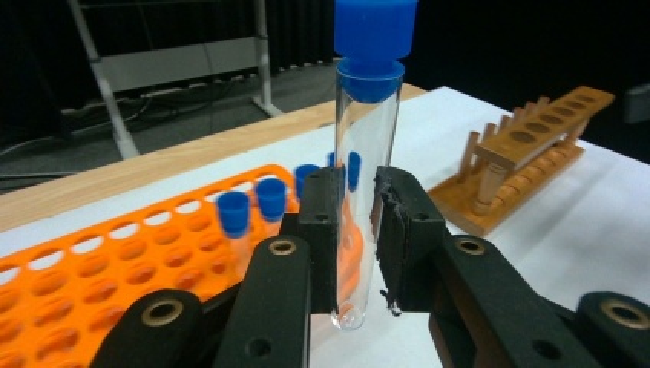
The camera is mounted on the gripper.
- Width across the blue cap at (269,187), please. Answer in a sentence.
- My estimate is 1.4 cm.
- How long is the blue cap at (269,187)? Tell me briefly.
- Roughly 2.2 cm.
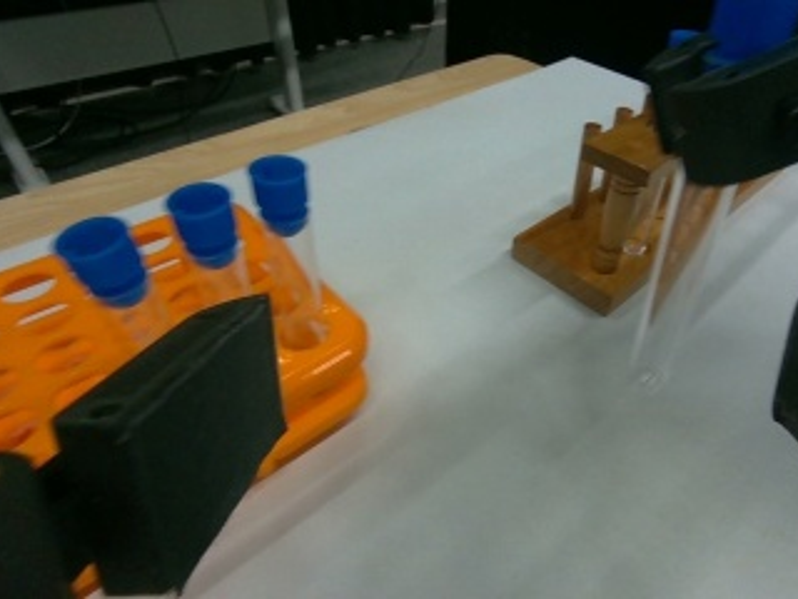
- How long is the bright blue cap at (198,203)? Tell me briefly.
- Roughly 2.2 cm.
